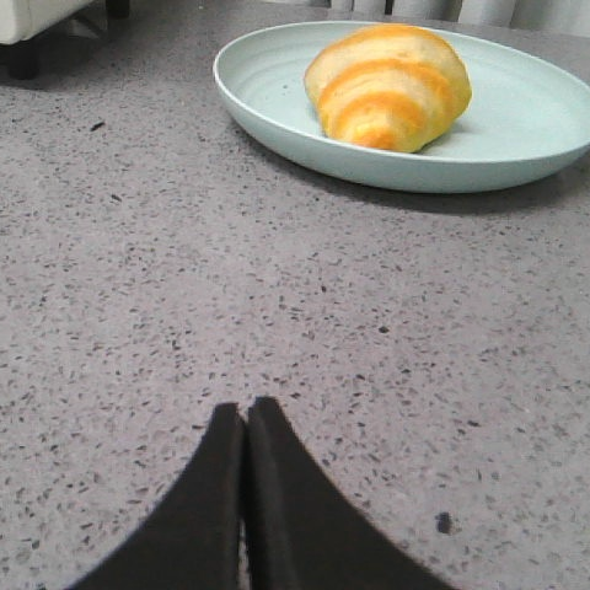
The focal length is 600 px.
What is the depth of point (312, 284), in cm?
22.2
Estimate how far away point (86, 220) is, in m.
0.24
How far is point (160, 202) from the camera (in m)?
0.26
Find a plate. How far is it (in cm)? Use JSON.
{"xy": [534, 117], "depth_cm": 34.2}
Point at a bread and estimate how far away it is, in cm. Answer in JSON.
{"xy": [386, 86], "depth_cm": 28.0}
